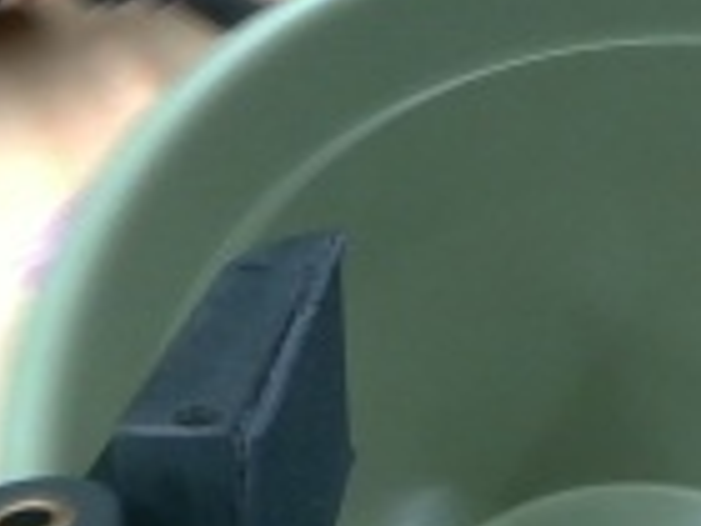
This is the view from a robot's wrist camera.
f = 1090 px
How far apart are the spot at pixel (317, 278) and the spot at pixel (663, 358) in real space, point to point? 5.9 in.
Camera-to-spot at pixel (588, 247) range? 8.6 in.
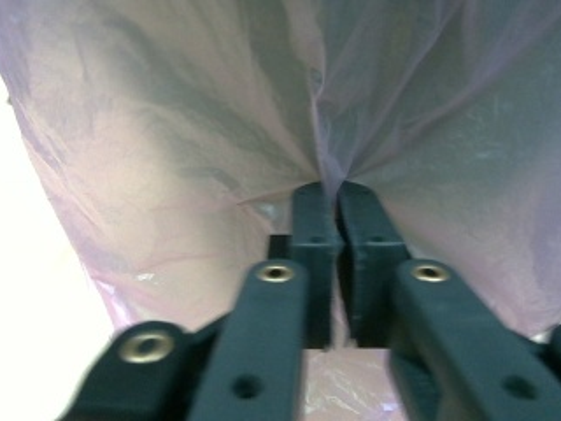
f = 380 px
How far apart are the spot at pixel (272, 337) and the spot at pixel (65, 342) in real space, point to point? 8.1 in.
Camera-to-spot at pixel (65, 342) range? 8.6 in.
